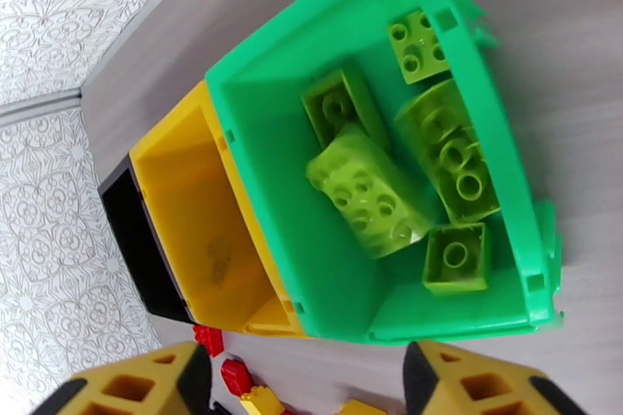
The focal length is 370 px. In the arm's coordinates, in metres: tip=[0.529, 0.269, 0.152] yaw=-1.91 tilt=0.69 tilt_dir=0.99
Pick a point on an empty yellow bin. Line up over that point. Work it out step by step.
Empty yellow bin: pixel (193, 225)
Going straight down, the gripper lands at: (454, 226)
Offset right in the picture ≈ -0.181 m
Offset up in the picture ≈ -0.043 m
Picture right, in the arm's axes = (cos(yaw), sin(yaw)) = (cos(-1.91), sin(-1.91)) = (-0.333, -0.943)
Picture up, in the arm's axes = (-sin(yaw), cos(yaw)) = (0.943, -0.333)
Move = offset right * picture right + offset up * picture up = -0.181 * (-0.333, -0.943) + (-0.043) * (0.943, -0.333) = (0.020, 0.185) m
Target = tip + move = (0.529, 0.269) + (0.020, 0.185) = (0.549, 0.454) m
Length of the move = sqrt(0.020^2 + 0.185^2) = 0.186 m
Lined up before moving (within 0.02 m)? 0.186 >= 0.02, so no
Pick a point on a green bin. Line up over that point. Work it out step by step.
Green bin: pixel (254, 129)
Going straight down, the gripper lands at: (454, 226)
Offset right in the picture ≈ -0.088 m
Offset up in the picture ≈ 0.042 m
Picture right, in the arm's axes = (cos(yaw), sin(yaw)) = (cos(-1.91), sin(-1.91)) = (-0.333, -0.943)
Picture up, in the arm's axes = (-sin(yaw), cos(yaw)) = (0.943, -0.333)
Move = offset right * picture right + offset up * picture up = -0.088 * (-0.333, -0.943) + 0.042 * (0.943, -0.333) = (0.069, 0.069) m
Target = tip + move = (0.529, 0.269) + (0.069, 0.069) = (0.598, 0.338) m
Length of the move = sqrt(0.069^2 + 0.069^2) = 0.098 m
Lined up before moving (within 0.02 m)? 0.098 >= 0.02, so no
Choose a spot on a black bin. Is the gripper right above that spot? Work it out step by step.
Black bin: pixel (140, 247)
Going straight down, the gripper lands at: (454, 226)
Offset right in the picture ≈ -0.285 m
Offset up in the picture ≈ -0.098 m
Picture right, in the arm's axes = (cos(yaw), sin(yaw)) = (cos(-1.91), sin(-1.91)) = (-0.333, -0.943)
Picture up, in the arm's axes = (-sin(yaw), cos(yaw)) = (0.943, -0.333)
Move = offset right * picture right + offset up * picture up = -0.285 * (-0.333, -0.943) + (-0.098) * (0.943, -0.333) = (0.002, 0.301) m
Target = tip + move = (0.529, 0.269) + (0.002, 0.301) = (0.531, 0.570) m
Length of the move = sqrt(0.002^2 + 0.301^2) = 0.301 m
Lined up (within 0.02 m)? 0.301 >= 0.02, so no
